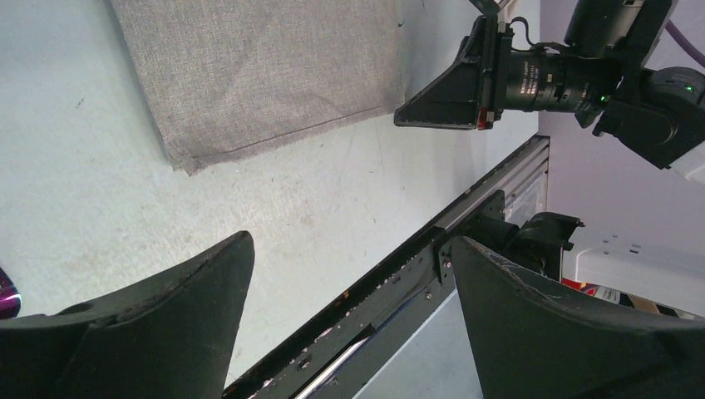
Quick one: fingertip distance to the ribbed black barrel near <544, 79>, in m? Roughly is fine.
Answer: 0.28 m from the fingertips.
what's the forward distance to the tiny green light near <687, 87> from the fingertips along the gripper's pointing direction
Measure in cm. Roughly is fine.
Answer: 18 cm.
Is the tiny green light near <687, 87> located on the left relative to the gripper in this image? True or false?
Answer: False
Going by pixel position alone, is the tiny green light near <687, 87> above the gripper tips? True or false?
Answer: True.
